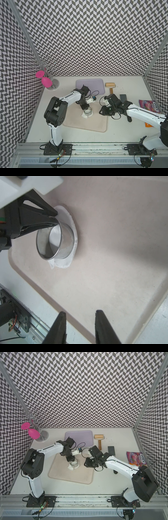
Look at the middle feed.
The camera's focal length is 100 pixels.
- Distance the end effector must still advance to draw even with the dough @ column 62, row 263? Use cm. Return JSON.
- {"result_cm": 11.2}
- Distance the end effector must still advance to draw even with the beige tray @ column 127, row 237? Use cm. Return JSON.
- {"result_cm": 7.7}
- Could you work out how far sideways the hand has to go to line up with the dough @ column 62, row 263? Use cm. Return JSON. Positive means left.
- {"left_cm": 2.2}
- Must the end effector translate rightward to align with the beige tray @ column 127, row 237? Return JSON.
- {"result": true}
